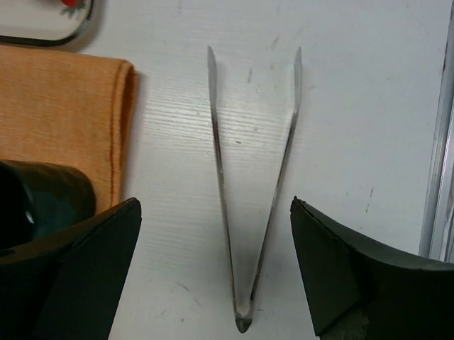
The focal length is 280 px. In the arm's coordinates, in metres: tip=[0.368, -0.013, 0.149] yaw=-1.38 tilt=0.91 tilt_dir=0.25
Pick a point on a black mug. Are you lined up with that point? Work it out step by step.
Black mug: at (46, 197)
Going straight down, the gripper lands at: (231, 193)
Error right in the picture ≈ -0.139 m
Error up in the picture ≈ -0.002 m
Picture right, in the arm's axes = (cos(yaw), sin(yaw)) = (cos(-1.38), sin(-1.38)) = (0.190, -0.982)
Picture up, in the arm's axes = (-sin(yaw), cos(yaw)) = (0.982, 0.190)
Move = error right * picture right + error up * picture up = -0.139 * (0.190, -0.982) + (-0.002) * (0.982, 0.190) = (-0.028, 0.136) m
New position = tip + move = (0.368, -0.013) + (-0.028, 0.136) = (0.340, 0.123) m
Length of the move = sqrt((-0.028)^2 + 0.136^2) = 0.139 m
Lined up (within 0.02 m)? 0.139 >= 0.02, so no
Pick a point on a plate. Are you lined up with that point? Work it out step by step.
Plate: at (37, 23)
Going straight down, the gripper lands at: (231, 193)
Error right in the picture ≈ -0.208 m
Error up in the picture ≈ 0.180 m
Picture right, in the arm's axes = (cos(yaw), sin(yaw)) = (cos(-1.38), sin(-1.38)) = (0.190, -0.982)
Picture up, in the arm's axes = (-sin(yaw), cos(yaw)) = (0.982, 0.190)
Move = error right * picture right + error up * picture up = -0.208 * (0.190, -0.982) + 0.180 * (0.982, 0.190) = (0.137, 0.238) m
New position = tip + move = (0.368, -0.013) + (0.137, 0.238) = (0.505, 0.225) m
Length of the move = sqrt(0.137^2 + 0.238^2) = 0.275 m
Lined up (within 0.02 m)? 0.275 >= 0.02, so no
